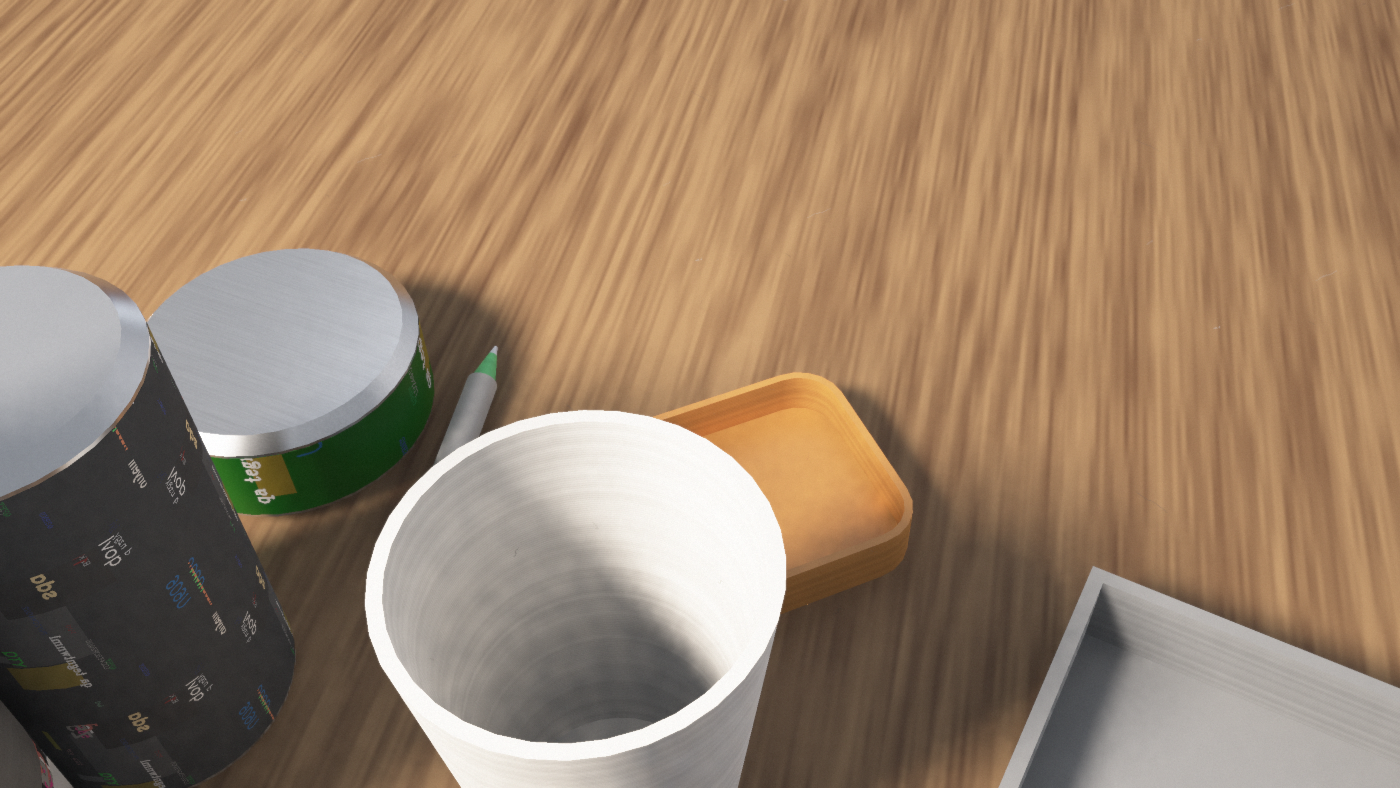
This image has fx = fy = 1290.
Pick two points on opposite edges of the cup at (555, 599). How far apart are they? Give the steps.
Actual span ≈ 7.5 cm
Endpoints: (365, 599), (782, 599)
Apparent span = 782 − 365 = 417 px
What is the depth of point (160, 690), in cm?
28.7
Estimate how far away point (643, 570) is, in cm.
28.7
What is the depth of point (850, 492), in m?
0.373
